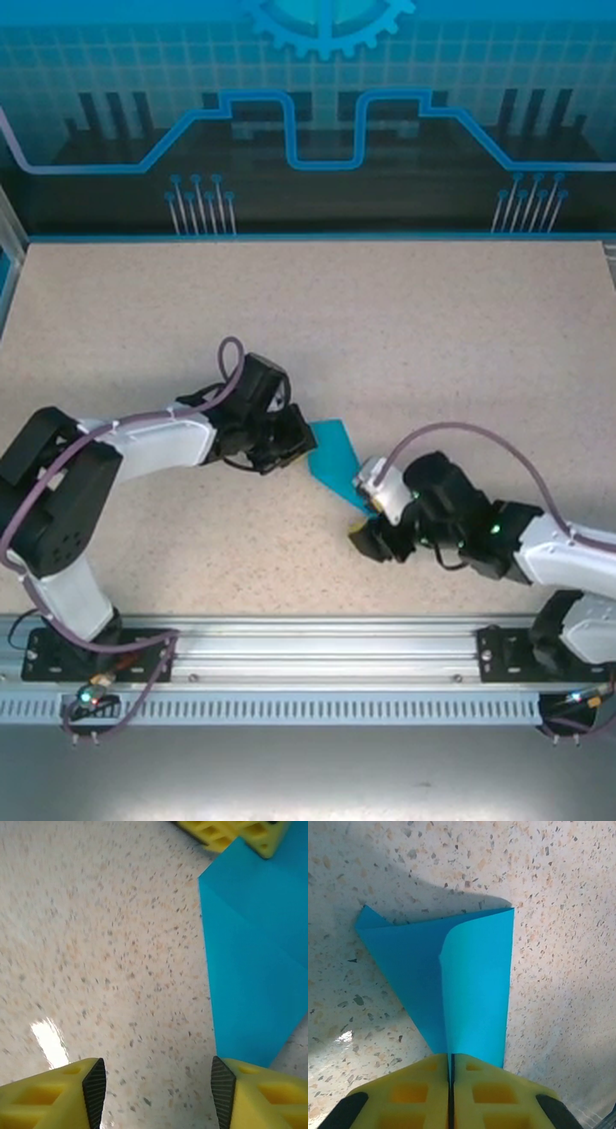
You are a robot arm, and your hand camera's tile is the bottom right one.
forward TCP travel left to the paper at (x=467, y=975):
37 mm.
